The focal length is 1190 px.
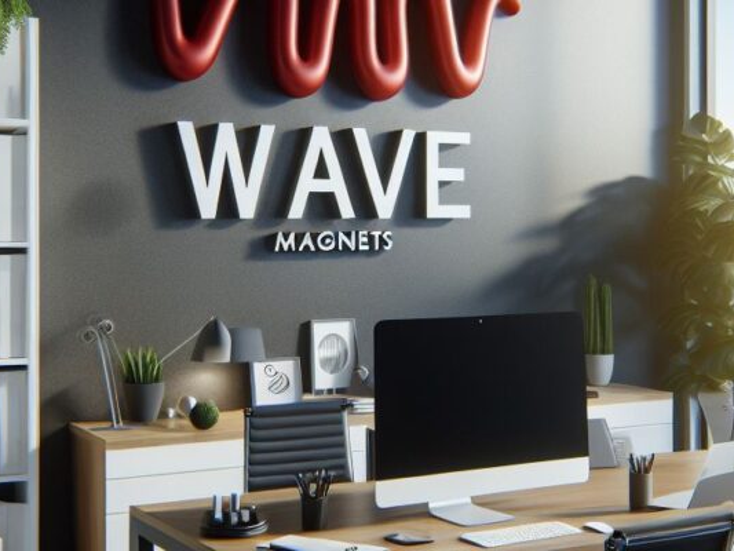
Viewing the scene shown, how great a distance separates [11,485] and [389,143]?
2361 mm

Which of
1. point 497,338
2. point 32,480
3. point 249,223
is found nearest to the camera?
point 497,338

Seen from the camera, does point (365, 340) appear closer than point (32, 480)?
No

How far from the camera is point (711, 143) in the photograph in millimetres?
6106

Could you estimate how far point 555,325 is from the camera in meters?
3.43

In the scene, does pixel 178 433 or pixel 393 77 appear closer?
pixel 178 433

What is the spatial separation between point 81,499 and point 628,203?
339 centimetres

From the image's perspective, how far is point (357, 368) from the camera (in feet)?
18.6

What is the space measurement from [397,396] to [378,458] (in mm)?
173

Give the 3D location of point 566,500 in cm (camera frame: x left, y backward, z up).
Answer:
(-60, -355, -67)

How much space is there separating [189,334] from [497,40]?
88.9 inches

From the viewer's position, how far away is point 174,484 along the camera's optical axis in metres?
4.70

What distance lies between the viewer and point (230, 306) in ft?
17.9

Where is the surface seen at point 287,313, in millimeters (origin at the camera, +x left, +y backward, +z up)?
(375, -5599, -178)

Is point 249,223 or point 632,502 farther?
point 249,223

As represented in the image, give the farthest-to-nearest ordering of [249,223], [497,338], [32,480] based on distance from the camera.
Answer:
1. [249,223]
2. [32,480]
3. [497,338]

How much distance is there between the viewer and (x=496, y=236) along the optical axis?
20.3 ft

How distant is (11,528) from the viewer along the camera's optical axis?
469 cm

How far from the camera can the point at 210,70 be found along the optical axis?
5.38m

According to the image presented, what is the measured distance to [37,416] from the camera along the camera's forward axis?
4.72 meters

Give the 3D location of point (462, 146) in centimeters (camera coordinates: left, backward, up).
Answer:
(-49, -608, 66)

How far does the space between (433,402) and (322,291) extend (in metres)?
2.52

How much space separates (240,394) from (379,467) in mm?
2476
